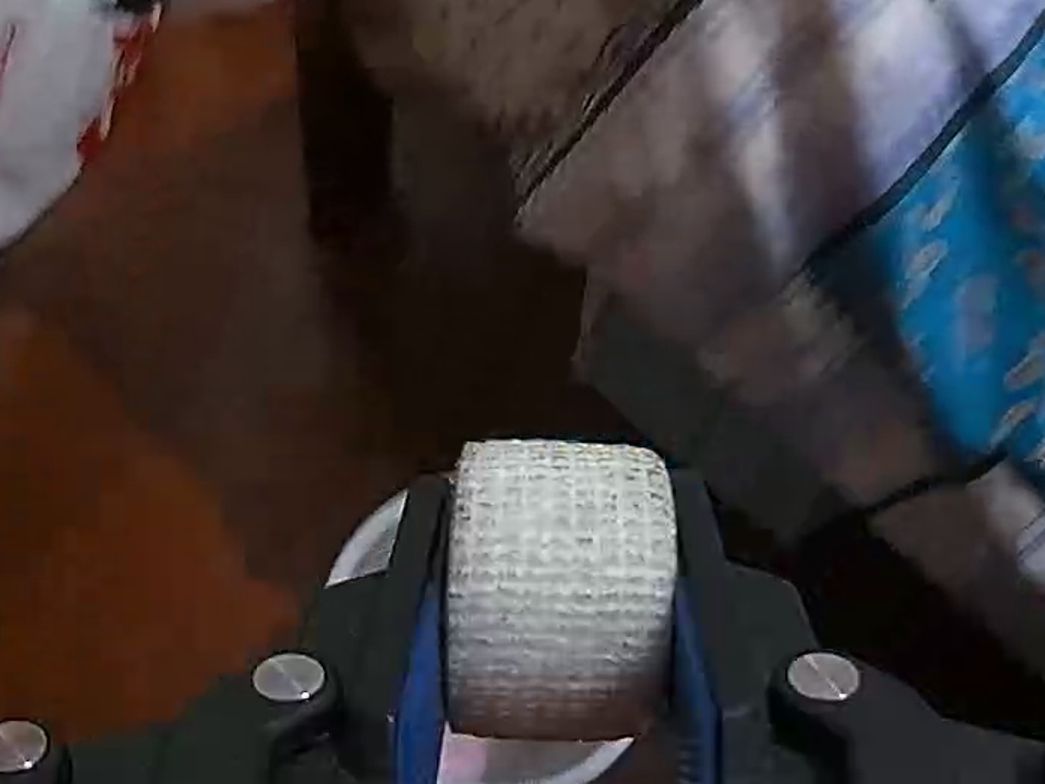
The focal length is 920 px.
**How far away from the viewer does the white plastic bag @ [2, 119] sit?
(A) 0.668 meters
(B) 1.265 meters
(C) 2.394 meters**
(A)

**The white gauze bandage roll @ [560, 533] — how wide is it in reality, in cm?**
2.4 centimeters

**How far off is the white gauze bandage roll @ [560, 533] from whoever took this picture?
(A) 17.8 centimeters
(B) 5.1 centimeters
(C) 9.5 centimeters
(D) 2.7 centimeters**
(C)

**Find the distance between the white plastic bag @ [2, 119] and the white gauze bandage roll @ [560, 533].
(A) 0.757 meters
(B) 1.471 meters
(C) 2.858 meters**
(A)

